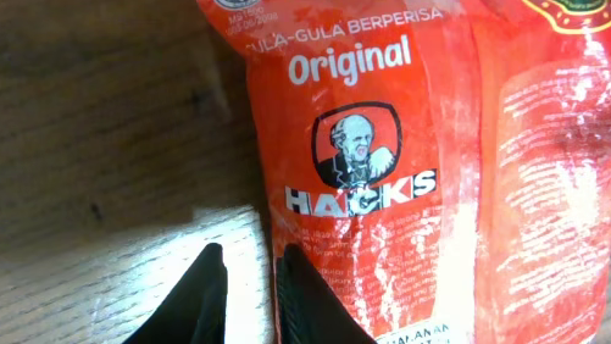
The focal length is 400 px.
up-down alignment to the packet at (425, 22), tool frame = up by 5.6 cm
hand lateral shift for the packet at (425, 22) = right by 3.5 cm
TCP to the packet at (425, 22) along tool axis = 0.6 cm
